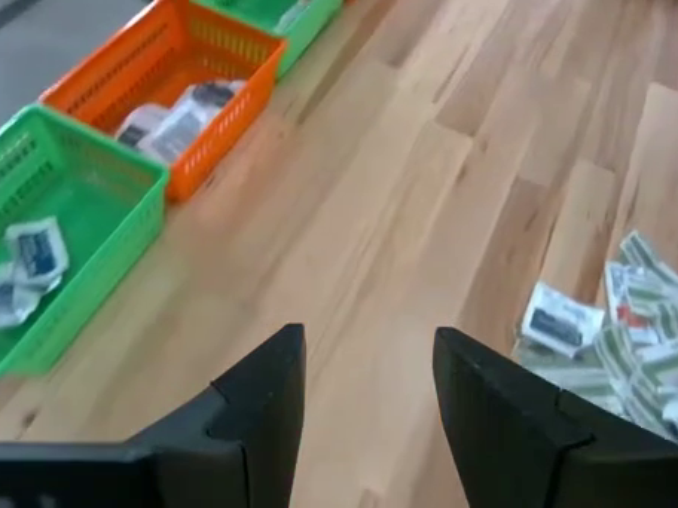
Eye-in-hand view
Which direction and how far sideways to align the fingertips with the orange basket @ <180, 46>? left: 14.3 cm
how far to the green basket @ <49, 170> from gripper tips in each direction left: 21.5 cm, up: 0.7 cm, forward: 24.9 cm
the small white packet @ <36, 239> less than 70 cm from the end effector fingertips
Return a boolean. true
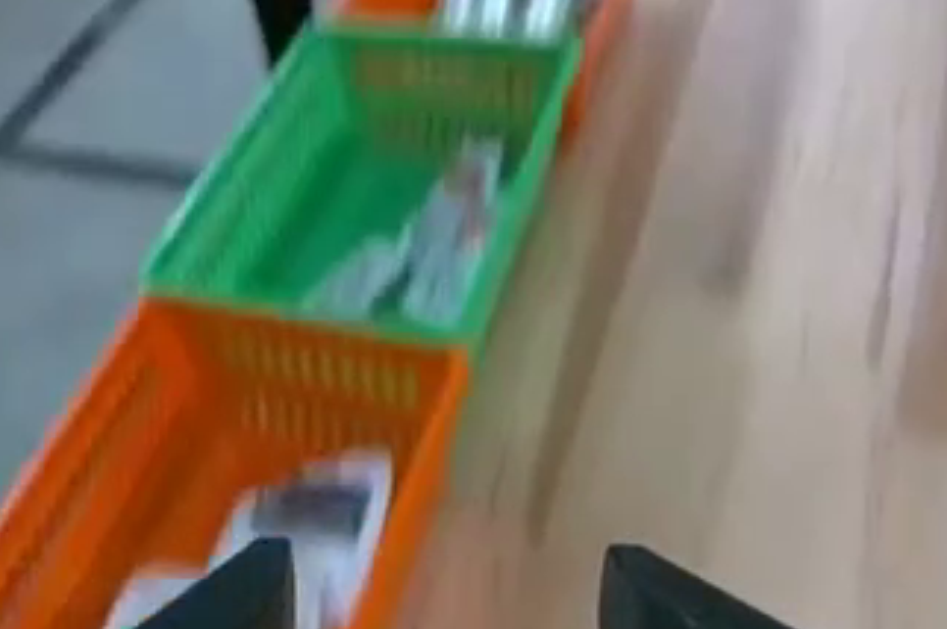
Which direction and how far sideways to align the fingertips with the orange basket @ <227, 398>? left: 6.4 cm
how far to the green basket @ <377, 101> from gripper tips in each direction left: 1.2 cm, up: 5.0 cm, forward: 32.1 cm
